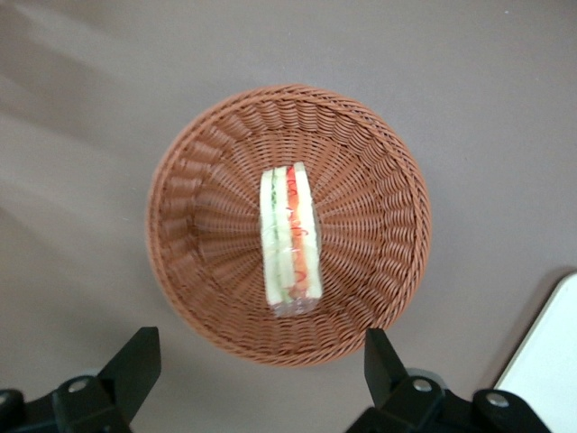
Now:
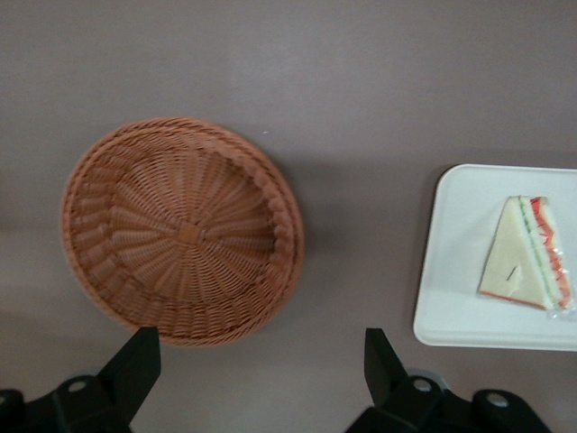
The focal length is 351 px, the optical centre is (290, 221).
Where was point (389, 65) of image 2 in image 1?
[561, 147]
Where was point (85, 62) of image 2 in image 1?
[267, 13]
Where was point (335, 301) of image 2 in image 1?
hidden
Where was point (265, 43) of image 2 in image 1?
[452, 74]
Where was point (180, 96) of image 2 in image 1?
[345, 86]
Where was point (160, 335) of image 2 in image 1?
[204, 327]
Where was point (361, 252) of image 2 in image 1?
[449, 322]
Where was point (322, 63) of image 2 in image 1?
[498, 117]
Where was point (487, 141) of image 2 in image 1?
out of view
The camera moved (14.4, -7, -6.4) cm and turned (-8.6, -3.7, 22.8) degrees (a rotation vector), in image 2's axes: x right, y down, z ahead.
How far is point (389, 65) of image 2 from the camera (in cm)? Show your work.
In image 1: (561, 147)
Lens distortion: small
With the camera's turn undone = (561, 147) rotated by (8.6, 3.7, -22.8) degrees = (551, -34)
Shift in x = 551 - 389 = 162 px
Pixels from centre = 551 - 290 = 261 px
Depth = (focal length * move right - pixels from centre * move ahead) / shift = (351 * 14.4 - 261 * (-6.4)) / 162 = (5054.4 - (-1670.4)) / 162 = 6724.8 / 162 = 41.5 cm
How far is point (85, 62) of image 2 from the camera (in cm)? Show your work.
In image 1: (267, 13)
Lens distortion: small
With the camera's turn undone = (267, 13) rotated by (8.6, 3.7, -22.8) degrees = (191, -37)
Shift in x = 191 - 85 = 106 px
Pixels from centre = 191 - 290 = -99 px
Depth = (focal length * move right - pixels from centre * move ahead) / shift = (351 * 14.4 - (-99) * (-6.4)) / 106 = (5054.4 - 633.6) / 106 = 4420.8 / 106 = 41.7 cm
